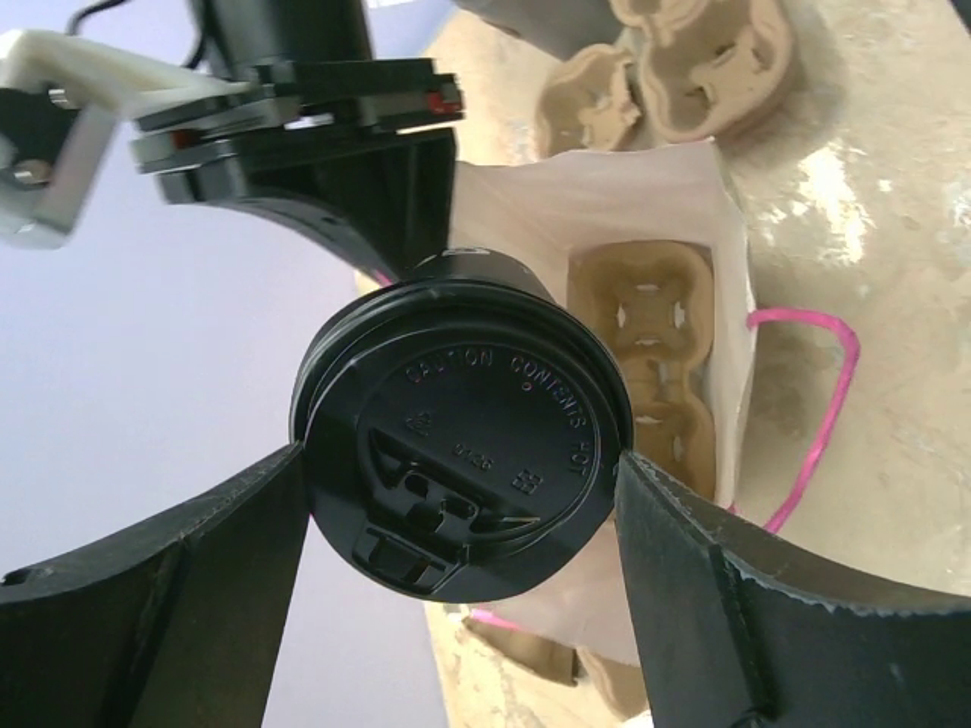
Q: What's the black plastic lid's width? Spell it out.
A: Eighty-four millimetres.
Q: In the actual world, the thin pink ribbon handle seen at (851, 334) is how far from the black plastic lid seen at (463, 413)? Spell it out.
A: Three hundred sixty-three millimetres.
